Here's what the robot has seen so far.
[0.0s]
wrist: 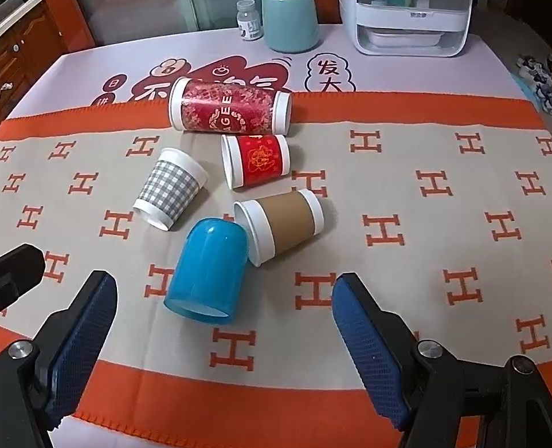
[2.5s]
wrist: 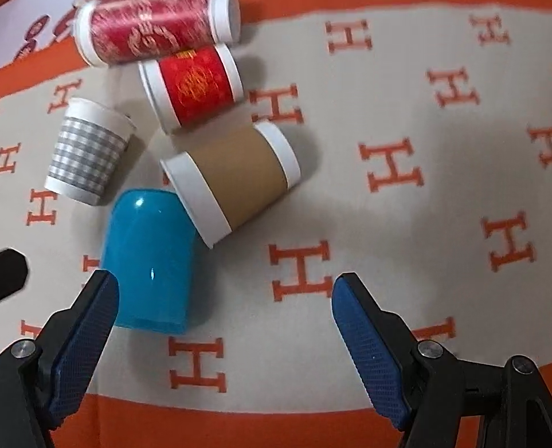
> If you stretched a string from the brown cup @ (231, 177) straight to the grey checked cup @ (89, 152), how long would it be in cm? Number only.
13.6
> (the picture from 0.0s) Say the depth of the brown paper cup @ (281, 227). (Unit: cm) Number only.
36.2
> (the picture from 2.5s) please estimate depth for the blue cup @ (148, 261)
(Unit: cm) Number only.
22.5
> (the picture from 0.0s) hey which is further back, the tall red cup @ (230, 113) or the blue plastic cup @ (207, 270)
tall red cup
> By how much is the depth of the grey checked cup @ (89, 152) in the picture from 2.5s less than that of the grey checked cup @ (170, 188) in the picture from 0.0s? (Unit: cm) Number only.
13.8
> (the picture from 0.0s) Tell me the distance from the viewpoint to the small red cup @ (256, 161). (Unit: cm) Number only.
42.1
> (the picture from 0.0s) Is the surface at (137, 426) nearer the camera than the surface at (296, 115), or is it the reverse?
surface at (137, 426)
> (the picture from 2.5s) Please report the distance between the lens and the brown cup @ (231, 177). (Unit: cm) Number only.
22.9
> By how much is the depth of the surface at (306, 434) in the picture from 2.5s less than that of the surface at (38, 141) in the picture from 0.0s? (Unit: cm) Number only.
34.2
